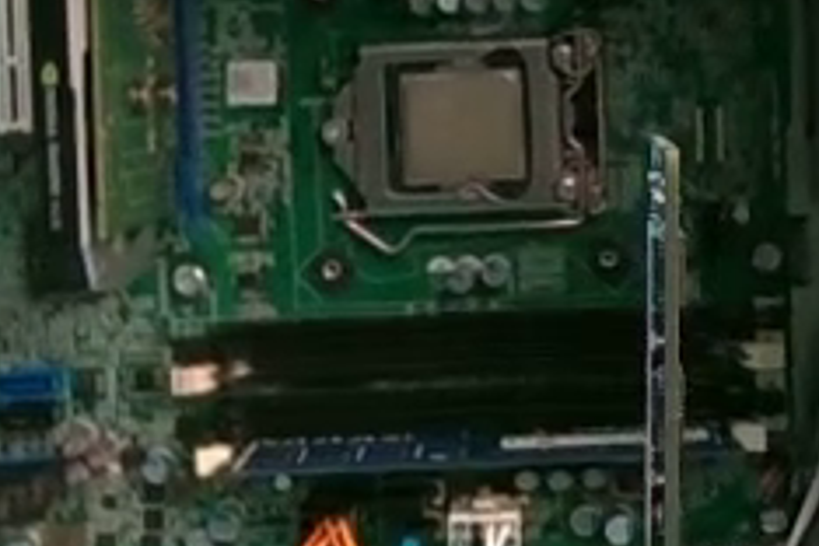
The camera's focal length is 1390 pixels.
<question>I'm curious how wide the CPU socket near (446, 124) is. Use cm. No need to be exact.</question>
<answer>Just about 5 cm.</answer>
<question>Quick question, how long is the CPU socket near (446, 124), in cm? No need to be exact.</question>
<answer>It's 7 cm long.</answer>
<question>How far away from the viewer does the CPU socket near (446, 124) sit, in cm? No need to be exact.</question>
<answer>About 37 cm.</answer>
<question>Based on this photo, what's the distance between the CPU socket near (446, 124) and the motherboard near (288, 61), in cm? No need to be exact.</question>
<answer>About 5 cm.</answer>
